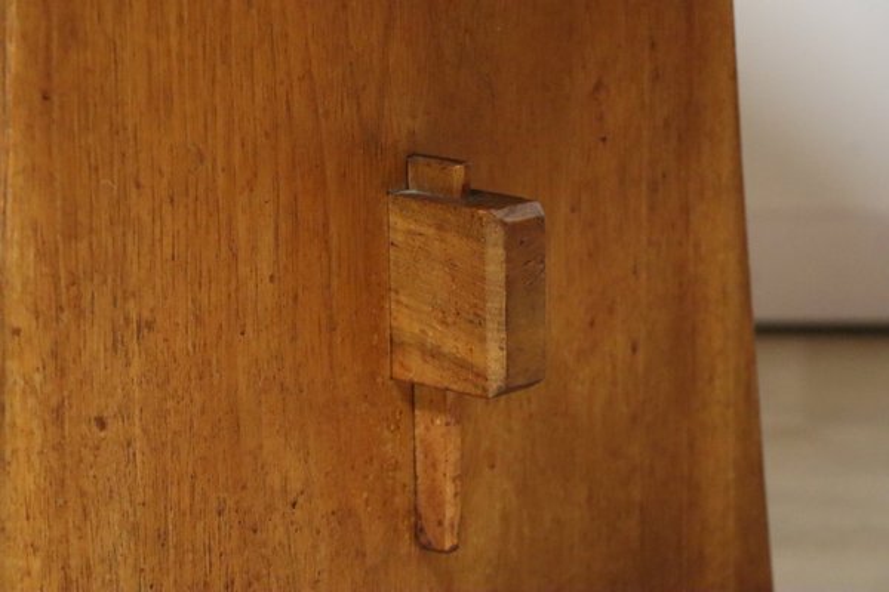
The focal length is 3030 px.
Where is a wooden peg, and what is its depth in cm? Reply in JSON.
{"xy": [461, 318], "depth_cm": 106.1}
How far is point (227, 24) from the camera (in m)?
1.026
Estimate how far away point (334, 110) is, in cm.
106.5
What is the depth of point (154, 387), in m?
1.022
